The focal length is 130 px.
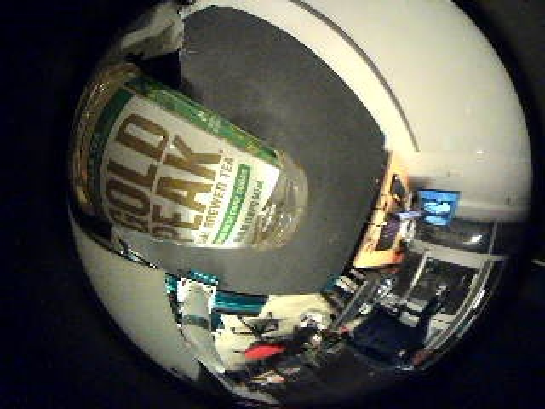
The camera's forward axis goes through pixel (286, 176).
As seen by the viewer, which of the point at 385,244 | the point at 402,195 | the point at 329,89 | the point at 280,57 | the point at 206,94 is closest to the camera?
the point at 206,94

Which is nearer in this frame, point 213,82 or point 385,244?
point 213,82

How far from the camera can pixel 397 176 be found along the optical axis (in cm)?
67.6

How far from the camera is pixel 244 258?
28.8 cm

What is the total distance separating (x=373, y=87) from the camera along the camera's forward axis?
48.5cm

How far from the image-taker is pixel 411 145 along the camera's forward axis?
0.678 m

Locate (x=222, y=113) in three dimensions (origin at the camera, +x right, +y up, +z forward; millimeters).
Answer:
(-199, 153, 287)

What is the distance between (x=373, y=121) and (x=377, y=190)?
0.344m

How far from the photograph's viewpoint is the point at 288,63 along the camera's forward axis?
0.376 metres

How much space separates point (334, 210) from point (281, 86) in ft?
1.454

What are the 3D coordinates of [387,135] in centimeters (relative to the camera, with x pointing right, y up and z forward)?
(58.4, 24.3, 73.3)

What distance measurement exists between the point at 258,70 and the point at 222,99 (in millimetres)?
153

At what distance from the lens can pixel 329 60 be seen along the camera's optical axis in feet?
1.488

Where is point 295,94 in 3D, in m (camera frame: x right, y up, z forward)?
(-0.011, 0.252, 0.381)

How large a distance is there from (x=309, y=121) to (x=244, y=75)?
0.249 meters

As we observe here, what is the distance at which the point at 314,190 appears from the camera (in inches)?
15.36

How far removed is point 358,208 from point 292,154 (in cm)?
34.0

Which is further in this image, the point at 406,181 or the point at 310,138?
the point at 406,181

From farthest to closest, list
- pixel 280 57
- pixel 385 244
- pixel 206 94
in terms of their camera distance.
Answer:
pixel 385 244 > pixel 280 57 > pixel 206 94

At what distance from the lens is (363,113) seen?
529 millimetres

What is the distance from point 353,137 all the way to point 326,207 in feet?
0.961

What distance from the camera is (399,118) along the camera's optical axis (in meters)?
0.556

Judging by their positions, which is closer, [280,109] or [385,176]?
[280,109]
